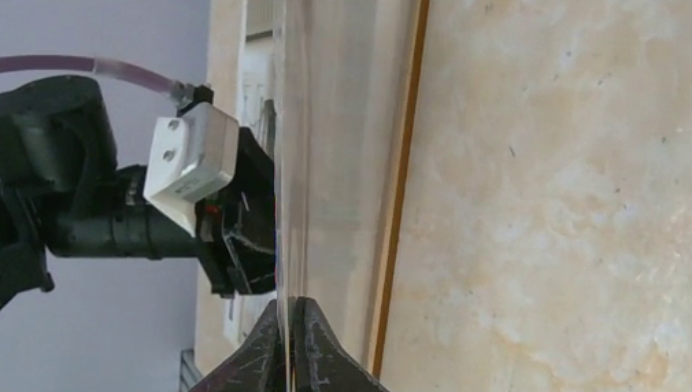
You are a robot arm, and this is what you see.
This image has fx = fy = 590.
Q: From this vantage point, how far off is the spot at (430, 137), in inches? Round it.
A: About 15 inches.
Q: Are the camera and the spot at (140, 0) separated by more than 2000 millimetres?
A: No.
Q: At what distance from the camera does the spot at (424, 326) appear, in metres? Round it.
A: About 0.38 metres.
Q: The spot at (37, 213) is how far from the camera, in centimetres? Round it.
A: About 37 centimetres.
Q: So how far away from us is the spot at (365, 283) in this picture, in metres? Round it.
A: About 0.43 metres.
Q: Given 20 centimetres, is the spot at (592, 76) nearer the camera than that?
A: No.
